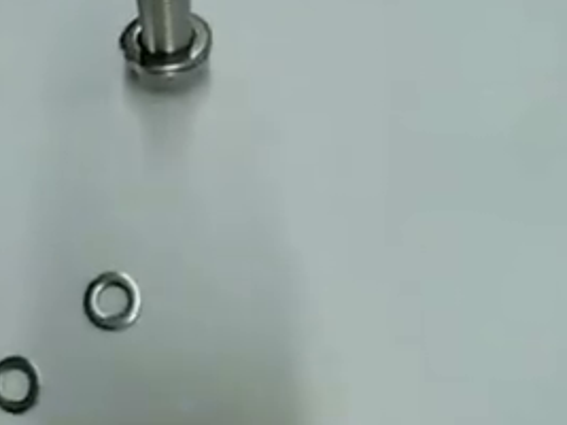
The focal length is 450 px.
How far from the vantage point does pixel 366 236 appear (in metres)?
0.16

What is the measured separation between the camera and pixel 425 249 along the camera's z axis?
16.3 cm

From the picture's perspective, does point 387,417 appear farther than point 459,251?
No

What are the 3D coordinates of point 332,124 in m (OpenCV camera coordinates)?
(0.020, -0.035, 0.178)

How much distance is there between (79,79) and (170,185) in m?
0.07

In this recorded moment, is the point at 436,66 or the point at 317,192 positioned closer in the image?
the point at 317,192

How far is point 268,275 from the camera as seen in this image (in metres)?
0.15

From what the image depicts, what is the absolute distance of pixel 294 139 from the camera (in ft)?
0.56

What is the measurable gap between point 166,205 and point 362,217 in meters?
0.07

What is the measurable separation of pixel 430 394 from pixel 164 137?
0.13 m

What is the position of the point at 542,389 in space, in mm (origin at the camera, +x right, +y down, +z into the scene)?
(107, 63, 150)

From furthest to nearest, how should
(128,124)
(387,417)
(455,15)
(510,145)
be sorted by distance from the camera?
(455,15), (510,145), (128,124), (387,417)

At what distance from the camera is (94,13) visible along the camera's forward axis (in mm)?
189

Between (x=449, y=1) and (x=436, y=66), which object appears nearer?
(x=436, y=66)

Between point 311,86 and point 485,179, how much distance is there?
8.3 centimetres

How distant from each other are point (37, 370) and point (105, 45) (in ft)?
0.46

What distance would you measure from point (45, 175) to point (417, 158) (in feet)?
0.47

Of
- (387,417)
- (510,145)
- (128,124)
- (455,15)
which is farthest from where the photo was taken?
(455,15)

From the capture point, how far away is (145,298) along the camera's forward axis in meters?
0.14

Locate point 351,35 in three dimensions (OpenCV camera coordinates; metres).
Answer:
(0.035, -0.085, 0.204)

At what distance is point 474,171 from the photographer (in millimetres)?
183

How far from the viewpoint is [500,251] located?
0.556 ft

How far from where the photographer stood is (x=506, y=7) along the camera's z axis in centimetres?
24.9
